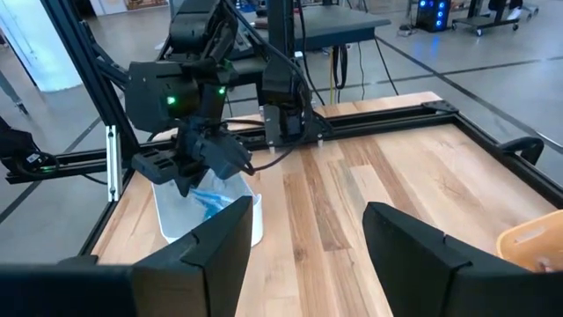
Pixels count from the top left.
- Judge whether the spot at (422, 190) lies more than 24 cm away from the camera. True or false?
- True
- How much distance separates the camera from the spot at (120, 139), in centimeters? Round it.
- Roughly 60 cm
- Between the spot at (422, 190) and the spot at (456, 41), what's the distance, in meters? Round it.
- Roughly 4.16 m
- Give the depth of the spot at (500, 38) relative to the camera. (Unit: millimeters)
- Roughly 3643 mm
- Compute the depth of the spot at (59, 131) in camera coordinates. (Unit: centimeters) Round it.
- Roughly 287 cm
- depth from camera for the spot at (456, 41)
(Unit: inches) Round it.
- Roughly 147 in
